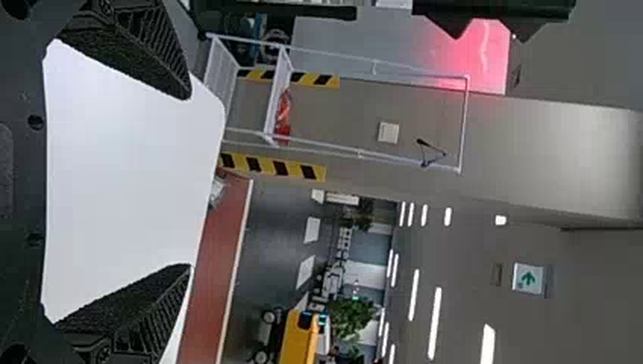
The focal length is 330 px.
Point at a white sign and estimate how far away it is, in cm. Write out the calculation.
Pixel: (528, 273)
Endpoints: (527, 291), (531, 266)
Apparent size = sqrt((531 - 527)**2 + (291 - 266)**2) = 25 px
Real size ~ 21.5 cm
Distance = focal length * real size / apparent size = 330 * 21.5 / 25 = 283.8 cm
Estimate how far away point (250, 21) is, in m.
2.46
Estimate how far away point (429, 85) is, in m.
2.15
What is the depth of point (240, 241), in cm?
308.5
